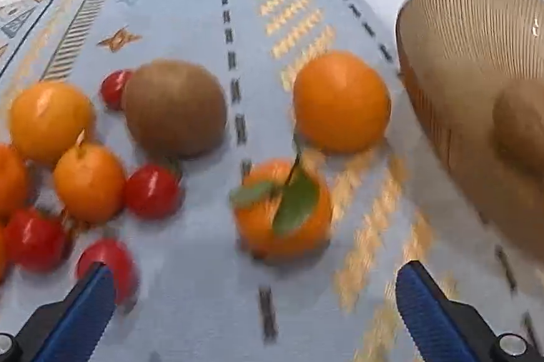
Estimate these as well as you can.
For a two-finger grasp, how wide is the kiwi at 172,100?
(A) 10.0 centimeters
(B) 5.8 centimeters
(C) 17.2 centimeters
B
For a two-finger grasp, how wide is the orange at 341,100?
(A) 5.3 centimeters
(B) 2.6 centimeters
A
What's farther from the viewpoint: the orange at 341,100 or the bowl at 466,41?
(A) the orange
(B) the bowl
B
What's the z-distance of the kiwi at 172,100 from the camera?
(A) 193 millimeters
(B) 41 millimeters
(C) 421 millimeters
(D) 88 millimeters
A
